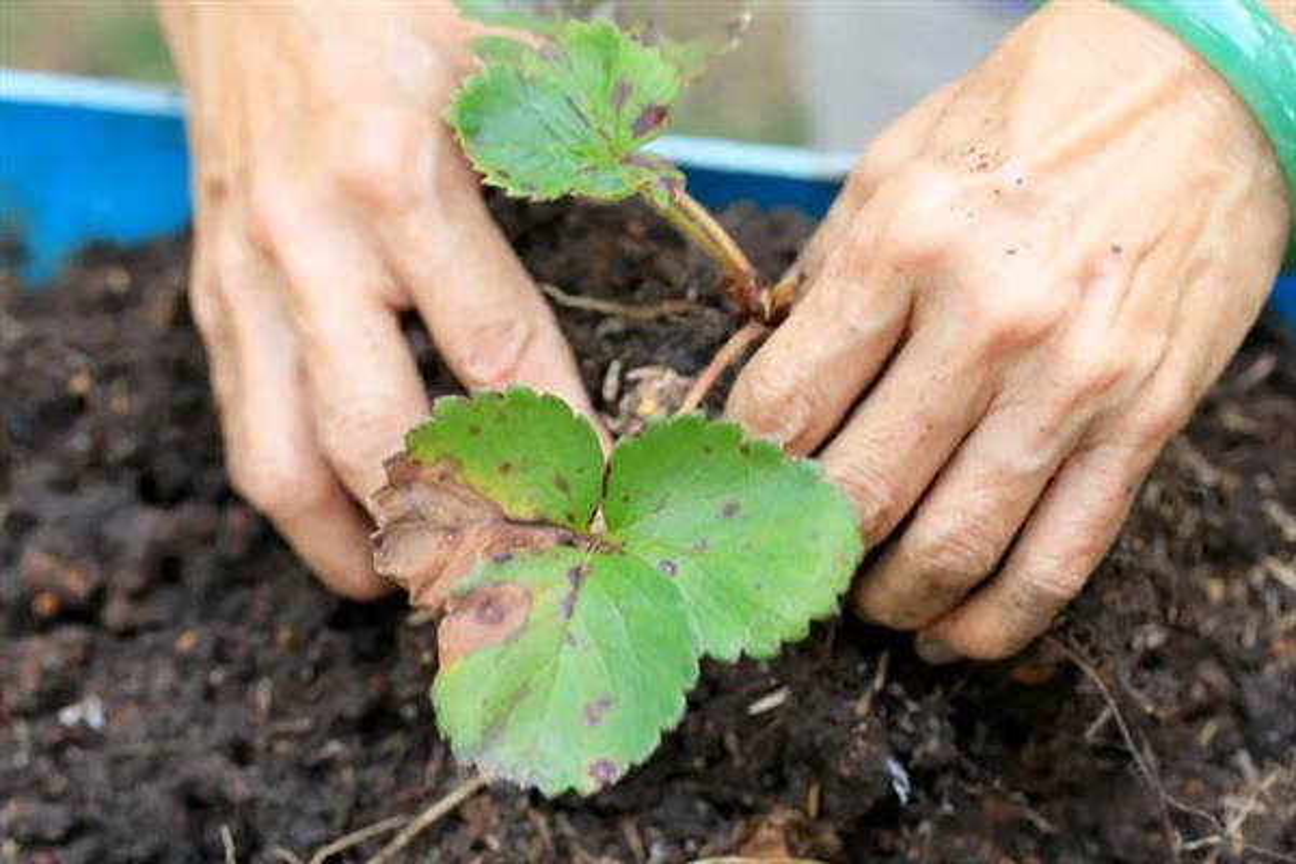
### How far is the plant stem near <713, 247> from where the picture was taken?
Around 19.6 in.

